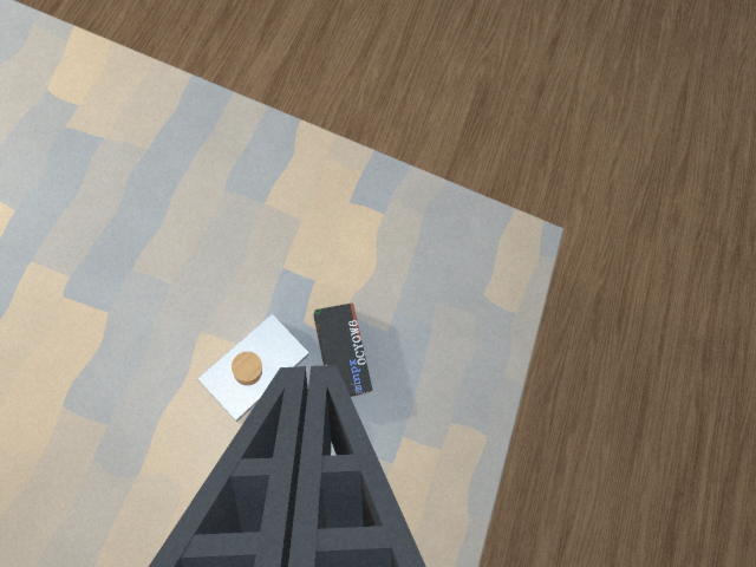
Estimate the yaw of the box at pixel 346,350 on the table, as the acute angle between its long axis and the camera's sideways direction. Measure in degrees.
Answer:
77
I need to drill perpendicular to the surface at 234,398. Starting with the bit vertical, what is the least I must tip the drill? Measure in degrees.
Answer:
0
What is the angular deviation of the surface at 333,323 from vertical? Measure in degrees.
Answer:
90
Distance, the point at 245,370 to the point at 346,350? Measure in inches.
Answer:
3
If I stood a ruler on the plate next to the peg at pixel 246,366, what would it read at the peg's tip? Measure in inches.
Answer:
1
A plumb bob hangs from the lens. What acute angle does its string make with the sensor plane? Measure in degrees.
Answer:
70
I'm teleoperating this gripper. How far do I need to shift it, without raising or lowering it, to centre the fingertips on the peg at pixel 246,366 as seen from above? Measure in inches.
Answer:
2
